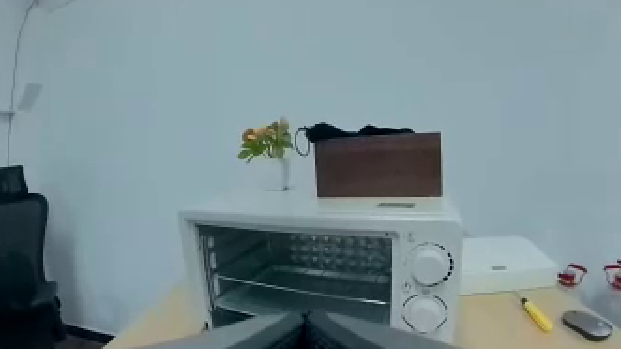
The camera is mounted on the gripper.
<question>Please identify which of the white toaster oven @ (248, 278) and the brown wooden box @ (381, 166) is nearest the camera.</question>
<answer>brown wooden box</answer>
